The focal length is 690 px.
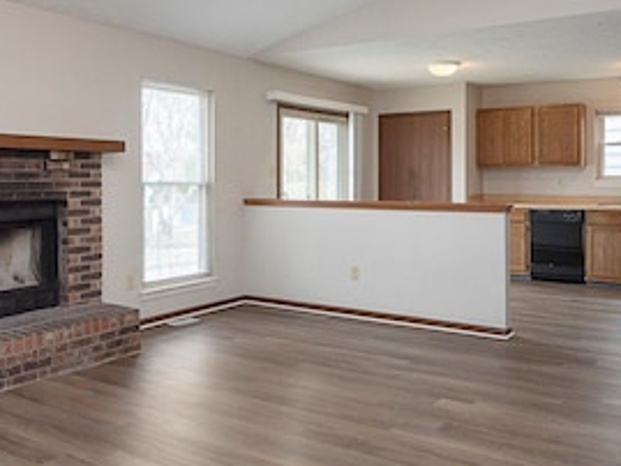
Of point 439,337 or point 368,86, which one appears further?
point 368,86

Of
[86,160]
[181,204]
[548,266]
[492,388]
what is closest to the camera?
[492,388]

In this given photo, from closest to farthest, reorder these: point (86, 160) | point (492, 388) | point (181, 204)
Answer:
point (492, 388) → point (86, 160) → point (181, 204)

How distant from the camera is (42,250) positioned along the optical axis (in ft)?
15.5

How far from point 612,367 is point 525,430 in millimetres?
1329

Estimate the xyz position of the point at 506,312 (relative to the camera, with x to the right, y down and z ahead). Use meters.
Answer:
(1.42, 0.56, 5.14)

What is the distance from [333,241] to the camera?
5963 mm

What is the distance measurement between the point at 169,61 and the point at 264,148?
1.44m

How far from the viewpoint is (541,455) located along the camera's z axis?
3.05 m

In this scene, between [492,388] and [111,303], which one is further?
[111,303]

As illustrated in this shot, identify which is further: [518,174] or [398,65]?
[518,174]

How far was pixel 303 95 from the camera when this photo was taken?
23.3ft

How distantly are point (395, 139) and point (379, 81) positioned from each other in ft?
3.27

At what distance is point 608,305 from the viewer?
624cm

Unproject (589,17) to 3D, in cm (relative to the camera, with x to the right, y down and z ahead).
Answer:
(191, -149, 464)

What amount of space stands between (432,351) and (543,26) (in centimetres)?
245

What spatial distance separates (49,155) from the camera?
4.59 m

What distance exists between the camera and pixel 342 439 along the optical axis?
323 cm

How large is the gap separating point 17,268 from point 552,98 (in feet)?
19.9

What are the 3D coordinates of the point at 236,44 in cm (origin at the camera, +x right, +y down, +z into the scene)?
(-64, -163, 583)

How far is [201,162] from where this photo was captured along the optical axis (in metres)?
6.01

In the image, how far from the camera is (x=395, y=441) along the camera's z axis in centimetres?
320

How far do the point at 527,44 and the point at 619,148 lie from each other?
2.70 m
